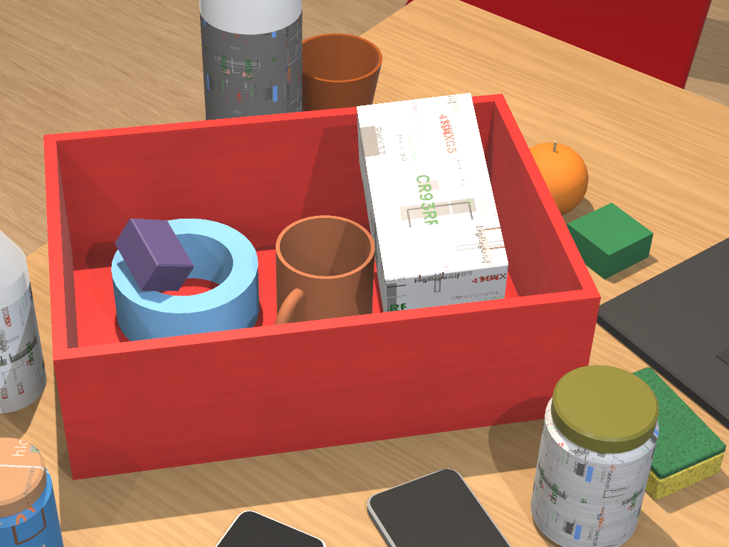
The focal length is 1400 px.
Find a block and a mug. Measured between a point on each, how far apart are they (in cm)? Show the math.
Block: pixel (610, 240), depth ~ 118.0 cm
Mug: pixel (324, 257), depth ~ 110.5 cm
Difference in the image plane ~ 24.0 cm
Depth difference = 118.0 - 110.5 = 7.5 cm
Total distance = sqrt(difference in the image plane**2 + depth difference**2) = sqrt(24.0**2 + 7.5**2) = 25.1 cm
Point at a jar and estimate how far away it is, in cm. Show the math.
Position in the image: (594, 457)
Opposite edges: (540, 448), (650, 466)
Span in the image = sqrt((650 - 540)**2 + (466 - 448)**2) = 111 px
Real span ~ 7.3 cm
Distance = focal length * real span / span in the image = 1400 * 7.3 / 111 = 92.1 cm
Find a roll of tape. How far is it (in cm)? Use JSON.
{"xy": [200, 311], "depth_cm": 106.4}
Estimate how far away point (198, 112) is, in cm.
270.2
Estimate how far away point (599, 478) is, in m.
0.906
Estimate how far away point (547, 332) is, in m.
0.998
